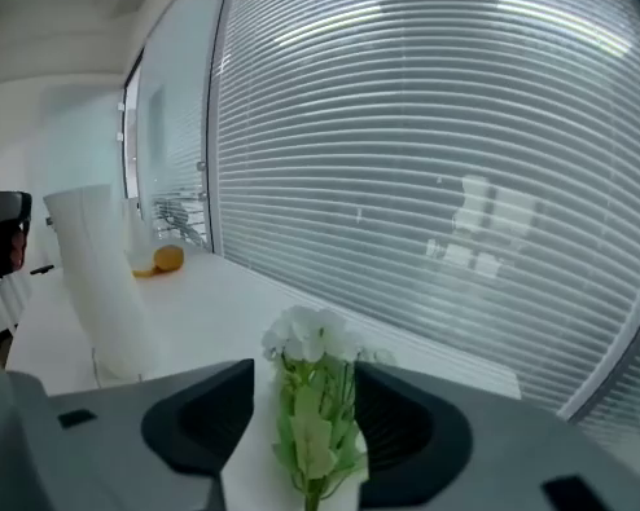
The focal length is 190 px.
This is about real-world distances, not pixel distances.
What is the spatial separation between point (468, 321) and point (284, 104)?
562 mm

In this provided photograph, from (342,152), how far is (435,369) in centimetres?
39.0

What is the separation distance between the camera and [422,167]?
0.27m

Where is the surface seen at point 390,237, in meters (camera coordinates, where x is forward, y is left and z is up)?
(0.328, -0.122, 0.032)

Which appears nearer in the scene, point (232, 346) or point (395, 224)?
point (232, 346)

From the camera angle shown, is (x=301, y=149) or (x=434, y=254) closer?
(x=434, y=254)

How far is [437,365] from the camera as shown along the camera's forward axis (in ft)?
0.81

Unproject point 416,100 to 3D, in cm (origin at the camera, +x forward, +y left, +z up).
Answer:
(24.3, -14.9, 24.1)

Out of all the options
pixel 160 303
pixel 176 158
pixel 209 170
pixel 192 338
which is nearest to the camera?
pixel 192 338

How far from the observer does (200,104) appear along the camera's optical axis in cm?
51.1

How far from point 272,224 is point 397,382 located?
456 mm

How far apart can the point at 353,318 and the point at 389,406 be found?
30.2cm

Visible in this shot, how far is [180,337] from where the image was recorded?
0.25 metres

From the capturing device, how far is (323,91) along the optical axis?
0.32 meters

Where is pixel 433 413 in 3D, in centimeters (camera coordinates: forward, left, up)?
(4.2, -3.3, -4.5)

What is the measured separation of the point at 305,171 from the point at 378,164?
153 millimetres

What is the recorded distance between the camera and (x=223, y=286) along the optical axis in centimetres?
42.4

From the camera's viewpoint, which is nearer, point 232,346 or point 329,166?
point 232,346

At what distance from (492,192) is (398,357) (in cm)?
27.9

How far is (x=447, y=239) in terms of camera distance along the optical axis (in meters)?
0.28

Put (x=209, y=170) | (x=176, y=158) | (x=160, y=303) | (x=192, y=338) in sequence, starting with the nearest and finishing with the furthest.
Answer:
(x=192, y=338)
(x=160, y=303)
(x=209, y=170)
(x=176, y=158)

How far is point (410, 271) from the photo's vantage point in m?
0.32

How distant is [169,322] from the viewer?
0.28 meters
